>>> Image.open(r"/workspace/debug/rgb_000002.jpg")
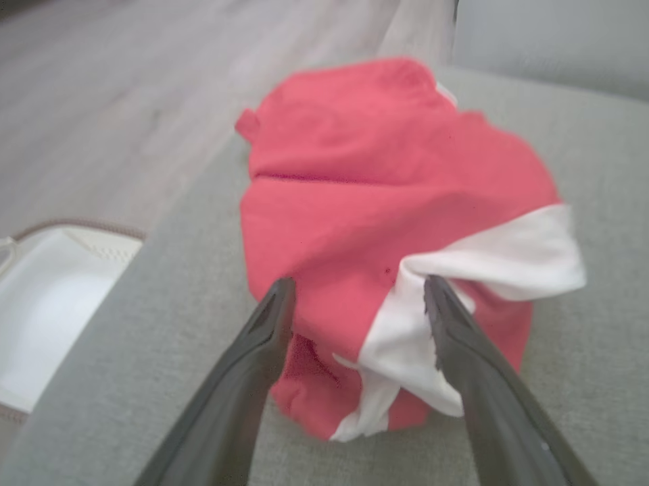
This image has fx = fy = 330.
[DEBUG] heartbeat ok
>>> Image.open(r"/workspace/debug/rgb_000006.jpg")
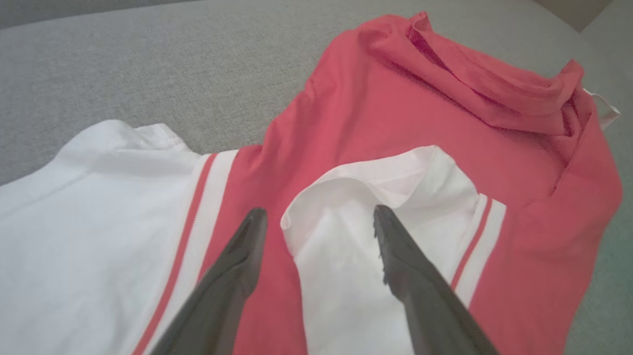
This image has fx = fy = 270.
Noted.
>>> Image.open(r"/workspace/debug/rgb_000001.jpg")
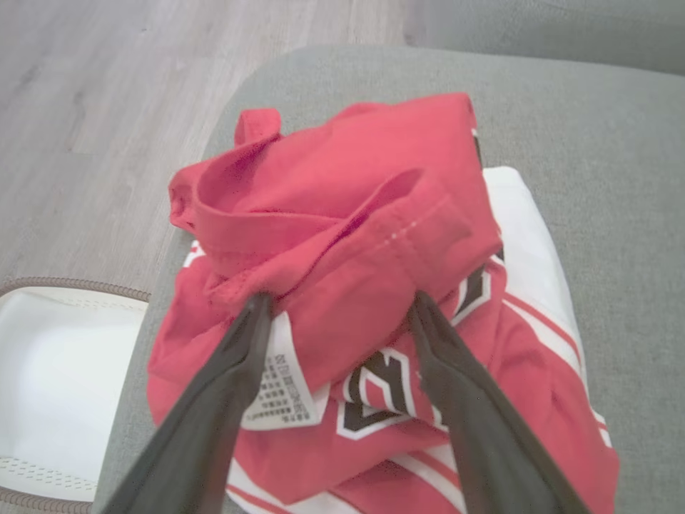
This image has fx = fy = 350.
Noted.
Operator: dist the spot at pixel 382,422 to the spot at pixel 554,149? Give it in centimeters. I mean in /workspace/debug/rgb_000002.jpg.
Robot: 22.8
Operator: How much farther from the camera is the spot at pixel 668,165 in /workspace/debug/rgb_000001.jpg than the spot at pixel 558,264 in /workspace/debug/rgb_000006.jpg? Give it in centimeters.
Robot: 6.0
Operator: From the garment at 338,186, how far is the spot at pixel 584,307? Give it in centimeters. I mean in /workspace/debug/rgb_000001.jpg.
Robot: 15.6
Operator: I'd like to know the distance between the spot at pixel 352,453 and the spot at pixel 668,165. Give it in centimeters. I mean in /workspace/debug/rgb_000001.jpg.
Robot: 26.7
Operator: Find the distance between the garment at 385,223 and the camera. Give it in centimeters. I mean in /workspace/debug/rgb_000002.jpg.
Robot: 11.2
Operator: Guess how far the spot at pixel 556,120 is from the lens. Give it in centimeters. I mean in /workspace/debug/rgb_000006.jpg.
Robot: 21.1
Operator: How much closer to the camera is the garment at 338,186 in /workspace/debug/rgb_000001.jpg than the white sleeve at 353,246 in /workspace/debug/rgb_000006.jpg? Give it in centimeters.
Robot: 2.4
